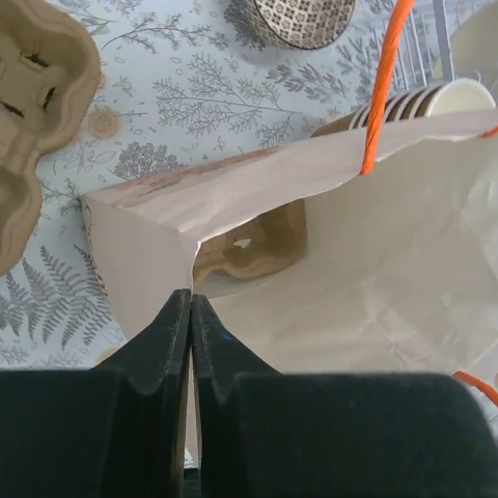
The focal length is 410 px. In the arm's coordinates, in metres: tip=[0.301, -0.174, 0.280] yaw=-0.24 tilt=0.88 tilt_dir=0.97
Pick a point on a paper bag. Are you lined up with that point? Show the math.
Paper bag: pixel (413, 277)
Spot straight below the gripper: (88, 252)
Gap right in the image ≈ 0.203 m
Gap up in the image ≈ -0.010 m
Image right, in the arm's axes = (cos(yaw), sin(yaw)) = (cos(-0.24), sin(-0.24)) = (0.971, -0.238)
Image up, in the arm's axes = (-sin(yaw), cos(yaw)) = (0.238, 0.971)
Move = gap right × image right + gap up × image up = 0.203 × (0.971, -0.238) + (-0.010) × (0.238, 0.971) = (0.195, -0.058) m
New position = tip + move = (0.301, -0.174) + (0.195, -0.058) = (0.496, -0.232) m
Length of the move = √(0.195² + (-0.058)²) = 0.203 m
Lined up (within 0.02 m)? 0.203 ≥ 0.02, so no
